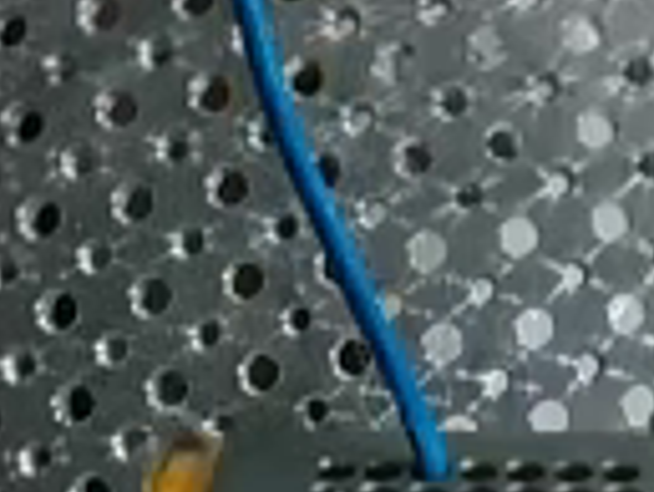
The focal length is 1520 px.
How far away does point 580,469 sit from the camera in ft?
0.392

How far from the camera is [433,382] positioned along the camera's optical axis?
33.8cm

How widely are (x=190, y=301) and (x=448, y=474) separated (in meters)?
0.230

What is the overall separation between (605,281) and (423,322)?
4.2cm

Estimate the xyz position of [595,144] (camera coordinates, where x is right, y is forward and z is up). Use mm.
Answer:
(60, 342, 23)

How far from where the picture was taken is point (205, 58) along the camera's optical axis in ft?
1.153

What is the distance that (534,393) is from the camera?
0.334 meters

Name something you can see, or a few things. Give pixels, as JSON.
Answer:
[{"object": "blue cable", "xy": [311, 195]}]

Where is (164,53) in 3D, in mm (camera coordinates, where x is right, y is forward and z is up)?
(-36, 356, 43)

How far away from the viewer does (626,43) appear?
1.129 ft

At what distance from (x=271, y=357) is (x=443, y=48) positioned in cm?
7.9

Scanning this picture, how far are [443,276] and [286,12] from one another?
0.068 m

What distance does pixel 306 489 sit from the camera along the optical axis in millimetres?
119

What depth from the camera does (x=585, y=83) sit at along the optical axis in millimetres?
343

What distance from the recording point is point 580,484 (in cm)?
11.7
